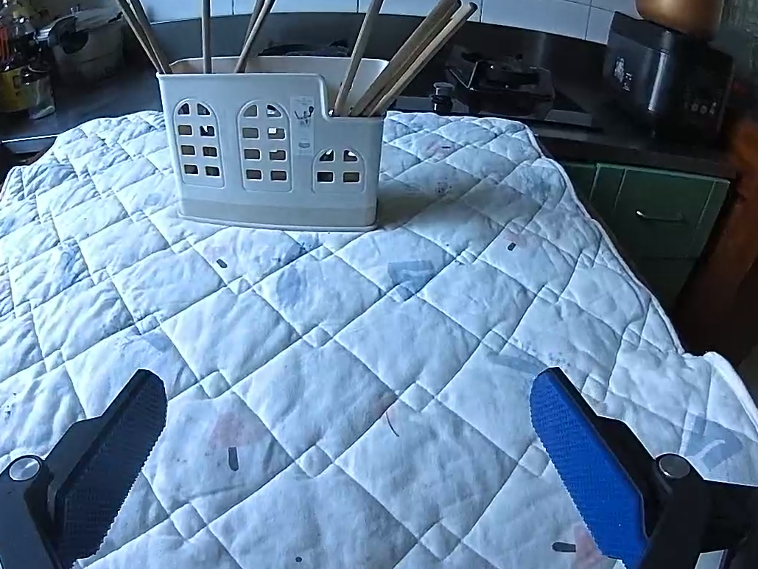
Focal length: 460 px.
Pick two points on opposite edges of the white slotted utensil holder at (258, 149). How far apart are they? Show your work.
Actual span ≈ 15.7 cm
Edge pixels: (270, 57), (270, 227)
Span in the image = 227 - 57 = 170 px
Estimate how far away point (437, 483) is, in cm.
21.5
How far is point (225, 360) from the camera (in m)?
0.283
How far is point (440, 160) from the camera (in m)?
0.542
